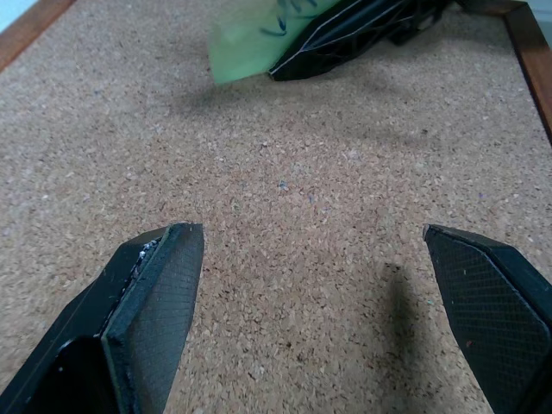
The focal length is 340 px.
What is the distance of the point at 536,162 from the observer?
14.2 centimetres

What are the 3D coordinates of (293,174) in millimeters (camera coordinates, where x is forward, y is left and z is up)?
(136, -7, 13)

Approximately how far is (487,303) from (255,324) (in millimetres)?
62

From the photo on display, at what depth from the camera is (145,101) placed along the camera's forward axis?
15.8 centimetres

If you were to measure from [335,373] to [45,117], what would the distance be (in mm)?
159

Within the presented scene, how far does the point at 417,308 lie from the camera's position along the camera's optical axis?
0.350 ft

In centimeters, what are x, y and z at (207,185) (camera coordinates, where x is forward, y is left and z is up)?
(13.2, 2.7, 0.9)

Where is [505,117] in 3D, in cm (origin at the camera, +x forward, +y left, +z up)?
(15.8, -10.8, 4.3)

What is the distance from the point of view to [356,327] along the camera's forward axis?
0.337ft

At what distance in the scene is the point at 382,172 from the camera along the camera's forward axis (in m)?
0.138

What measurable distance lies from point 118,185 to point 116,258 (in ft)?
0.221

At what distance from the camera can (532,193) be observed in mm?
133

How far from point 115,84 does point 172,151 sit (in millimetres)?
56

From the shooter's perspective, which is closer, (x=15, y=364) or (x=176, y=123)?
(x=15, y=364)

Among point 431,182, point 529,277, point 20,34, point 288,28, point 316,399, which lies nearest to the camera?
point 529,277

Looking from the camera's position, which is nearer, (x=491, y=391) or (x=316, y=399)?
(x=491, y=391)

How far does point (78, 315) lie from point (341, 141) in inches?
4.66

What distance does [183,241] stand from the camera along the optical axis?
0.285 feet

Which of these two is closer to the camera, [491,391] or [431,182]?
[491,391]

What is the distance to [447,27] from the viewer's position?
0.202 m

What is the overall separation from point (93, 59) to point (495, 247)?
196 mm

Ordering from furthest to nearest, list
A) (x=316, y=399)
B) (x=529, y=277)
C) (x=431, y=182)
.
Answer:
(x=431, y=182) > (x=316, y=399) > (x=529, y=277)

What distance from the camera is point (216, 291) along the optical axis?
0.355 feet
